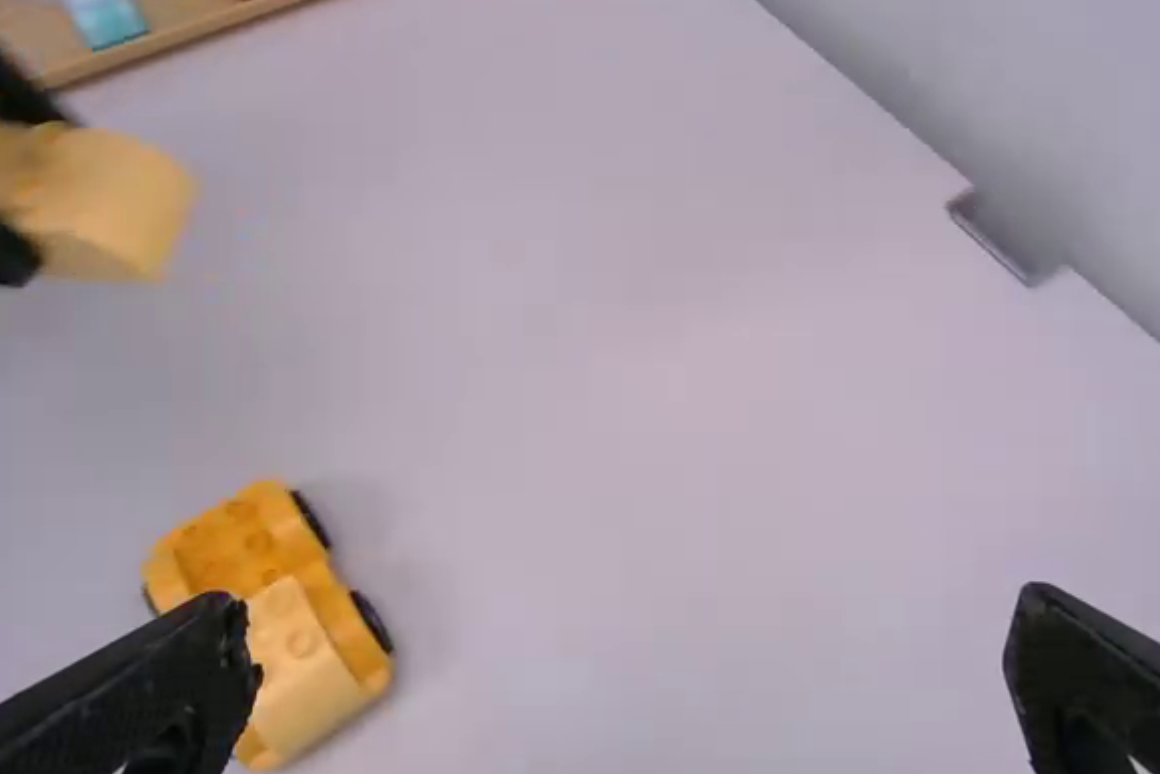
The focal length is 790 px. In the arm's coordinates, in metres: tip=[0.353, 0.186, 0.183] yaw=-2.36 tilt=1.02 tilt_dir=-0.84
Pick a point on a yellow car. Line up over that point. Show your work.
Yellow car: at (321, 642)
Going straight down, the gripper lands at: (581, 768)
Offset right in the image ≈ -0.089 m
Offset up in the image ≈ 0.034 m
Image right, in the arm's axes = (cos(yaw), sin(yaw)) = (cos(-2.36), sin(-2.36)) = (-0.710, -0.704)
Image up, in the arm's axes = (-sin(yaw), cos(yaw)) = (0.704, -0.710)
Move = offset right × image right + offset up × image up = -0.089 × (-0.710, -0.704) + 0.034 × (0.704, -0.710) = (0.087, 0.039) m
Target = tip + move = (0.353, 0.186) + (0.087, 0.039) = (0.440, 0.225) m
Length of the move = √(0.087² + 0.039²) = 0.095 m
Lined up already (within 0.02 m)? 0.095 ≥ 0.02, so no
